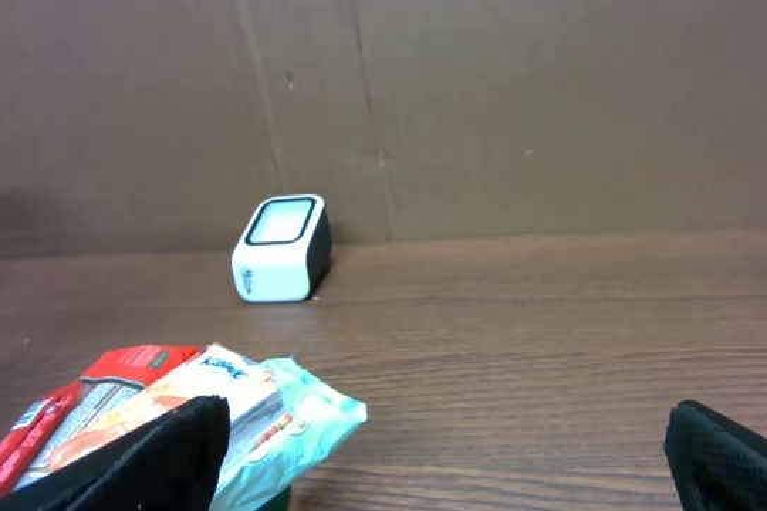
Question: In the picture, is the soft green packet located at <328, 413> further left or further right than the red package located at <129, 368>?
Answer: right

Question: Should the barcode located at <37, 405> be moved right or left so that it lands in the horizontal middle of the photo?
Answer: right

Question: depth check: moving the red package located at <129, 368> to the soft green packet located at <328, 413>, does it go closer to the camera or farther from it?
Answer: closer

Question: Is the barcode located at <37, 405> a place that the soft green packet located at <328, 413> reaches by moving closer to the camera or farther from the camera?
Answer: farther

